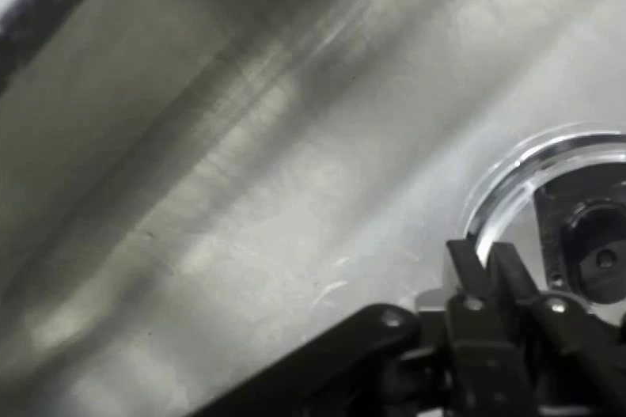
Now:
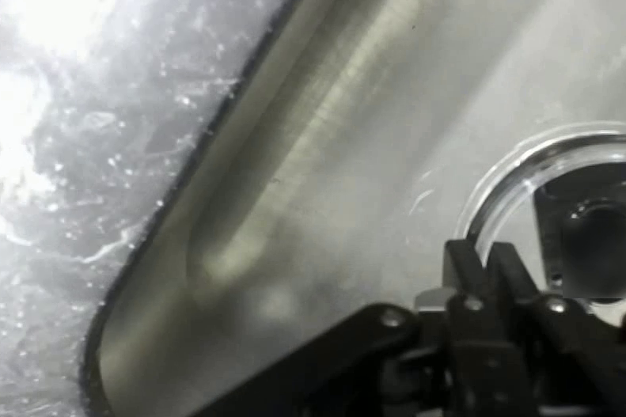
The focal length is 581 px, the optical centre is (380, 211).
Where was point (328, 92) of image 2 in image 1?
[230, 134]
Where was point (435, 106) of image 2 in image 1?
[363, 178]
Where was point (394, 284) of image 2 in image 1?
hidden
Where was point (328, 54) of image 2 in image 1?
[239, 88]
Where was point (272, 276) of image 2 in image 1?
[118, 353]
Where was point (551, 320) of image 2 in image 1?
on the gripper
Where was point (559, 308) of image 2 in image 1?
on the gripper
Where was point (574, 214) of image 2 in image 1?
moved
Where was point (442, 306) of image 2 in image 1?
on the gripper
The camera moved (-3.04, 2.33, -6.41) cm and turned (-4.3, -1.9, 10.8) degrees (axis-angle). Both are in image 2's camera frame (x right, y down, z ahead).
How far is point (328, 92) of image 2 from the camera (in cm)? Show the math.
Match in image 1: (230, 134)
Lens distortion: small
Corrected for the turn = (230, 134) rotated by (4.3, 1.9, -10.8) degrees = (233, 118)
Parallax in x = 233 - 328 = -95 px
Pixels from centre = 233 - 380 = -147 px
Depth = (focal length * move right - pixels from centre * move ahead) / parallax = (581 * (-3.04) - (-147) * (-6.41)) / (-95) = (-1766.24 - 942.27) / (-95) = -2708.51 / (-95) = 28.5 cm
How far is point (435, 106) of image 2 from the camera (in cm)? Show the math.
Match in image 1: (363, 178)
Lens distortion: small
Corrected for the turn = (363, 178) rotated by (4.3, 1.9, -10.8) degrees = (372, 136)
Parallax in x = 372 - 435 = -63 px
Pixels from centre = 372 - 380 = -8 px
Depth = (focal length * move right - pixels from centre * move ahead) / parallax = (581 * (-3.04) - (-8) * (-6.41)) / (-63) = (-1766.24 - 51.28) / (-63) = -1817.52 / (-63) = 28.8 cm
